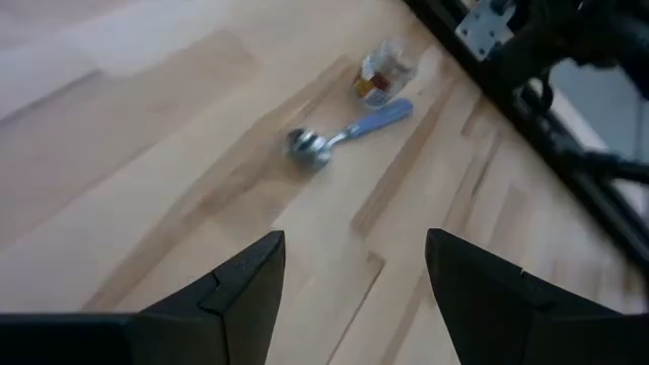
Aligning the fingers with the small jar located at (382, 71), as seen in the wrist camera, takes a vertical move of 5 centimeters up.
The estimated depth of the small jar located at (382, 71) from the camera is 27 centimeters.
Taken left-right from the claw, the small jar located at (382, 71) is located 3 centimeters right.
